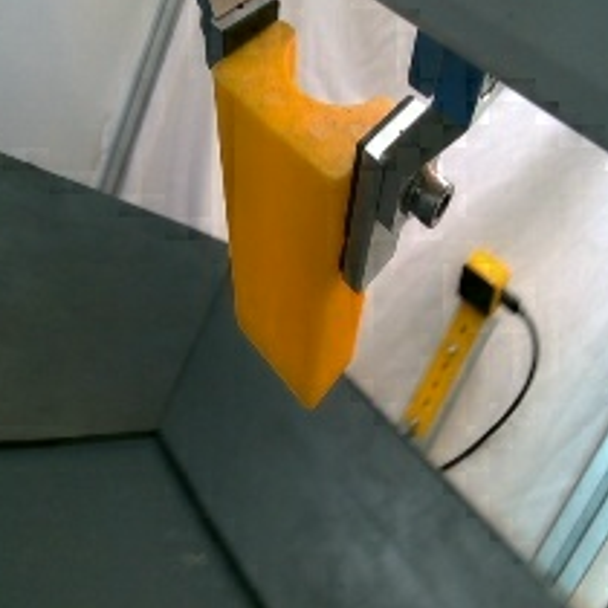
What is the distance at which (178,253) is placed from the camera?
0.58m

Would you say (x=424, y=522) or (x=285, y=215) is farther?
(x=424, y=522)

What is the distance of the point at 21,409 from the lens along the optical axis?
399mm

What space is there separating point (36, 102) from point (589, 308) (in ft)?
3.13

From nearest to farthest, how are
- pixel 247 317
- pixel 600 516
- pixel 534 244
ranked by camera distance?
1. pixel 247 317
2. pixel 600 516
3. pixel 534 244

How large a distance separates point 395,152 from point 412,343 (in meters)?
0.53

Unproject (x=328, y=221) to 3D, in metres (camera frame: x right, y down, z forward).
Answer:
(0.006, -0.016, 0.119)

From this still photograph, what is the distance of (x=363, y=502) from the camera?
1.548 ft

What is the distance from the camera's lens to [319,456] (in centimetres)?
50.0

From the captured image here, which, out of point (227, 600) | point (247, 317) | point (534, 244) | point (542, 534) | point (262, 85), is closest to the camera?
point (262, 85)

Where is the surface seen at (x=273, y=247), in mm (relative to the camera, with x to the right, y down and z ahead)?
(-10, -13, 143)

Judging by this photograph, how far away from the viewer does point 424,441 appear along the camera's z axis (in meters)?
0.56

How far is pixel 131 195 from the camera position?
932 millimetres

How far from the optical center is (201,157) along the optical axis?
0.83m

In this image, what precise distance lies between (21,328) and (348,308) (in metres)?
0.38

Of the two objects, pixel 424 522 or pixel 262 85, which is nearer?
pixel 262 85

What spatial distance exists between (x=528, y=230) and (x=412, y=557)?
1.055 feet

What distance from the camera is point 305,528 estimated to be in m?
0.46

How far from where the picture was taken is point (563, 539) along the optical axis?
473mm

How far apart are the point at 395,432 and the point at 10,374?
393 mm

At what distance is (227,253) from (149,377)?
19.7cm

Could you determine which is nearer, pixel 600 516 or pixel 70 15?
pixel 600 516

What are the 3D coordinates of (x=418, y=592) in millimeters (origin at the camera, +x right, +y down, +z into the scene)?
(105, 199, 427)
